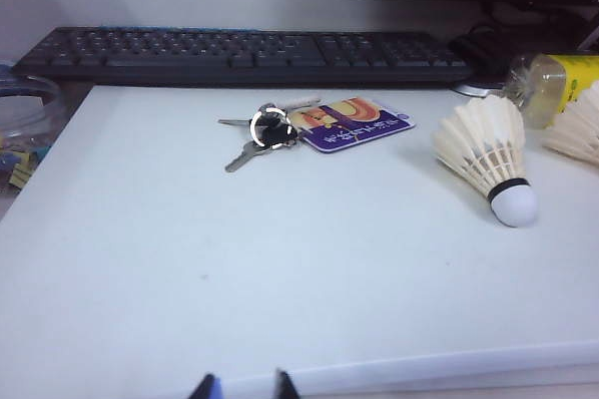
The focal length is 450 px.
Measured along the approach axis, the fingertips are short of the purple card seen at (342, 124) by 0.307 meters.
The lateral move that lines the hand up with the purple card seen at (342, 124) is 0.047 meters right.
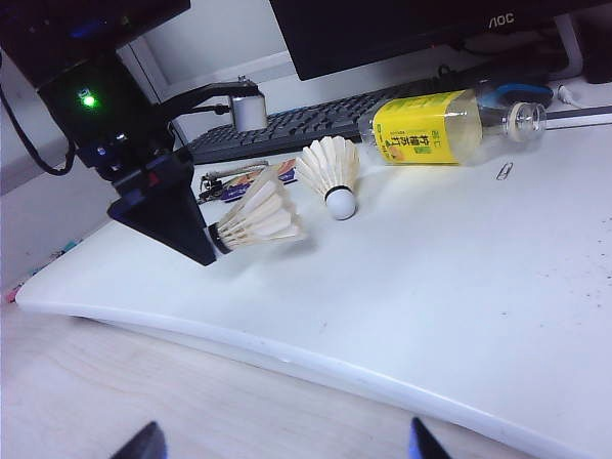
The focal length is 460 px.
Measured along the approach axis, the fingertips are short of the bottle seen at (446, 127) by 0.337 meters.
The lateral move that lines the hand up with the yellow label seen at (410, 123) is 0.072 meters right.
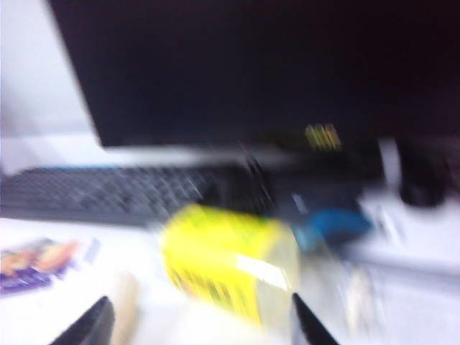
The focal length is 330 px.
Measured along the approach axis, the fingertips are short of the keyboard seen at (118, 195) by 0.266 meters.
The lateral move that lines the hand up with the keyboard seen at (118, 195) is 0.140 meters left.
